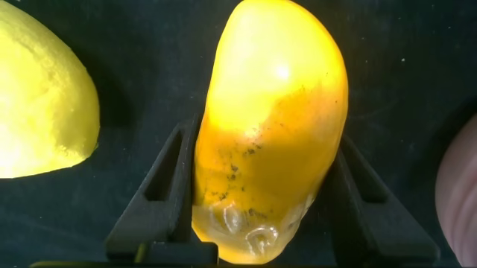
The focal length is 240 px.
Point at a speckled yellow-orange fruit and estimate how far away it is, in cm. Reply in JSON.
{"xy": [269, 127], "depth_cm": 8.5}
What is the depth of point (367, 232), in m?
0.078
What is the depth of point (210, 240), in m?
0.113
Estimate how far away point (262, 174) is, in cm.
9.2
